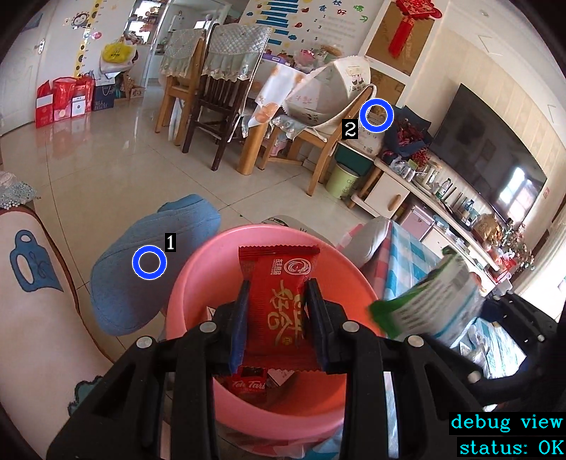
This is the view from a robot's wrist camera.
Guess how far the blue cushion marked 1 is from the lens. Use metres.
0.222 metres
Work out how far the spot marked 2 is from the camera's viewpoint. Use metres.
1.433 metres
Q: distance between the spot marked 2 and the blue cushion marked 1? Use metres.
1.806 metres
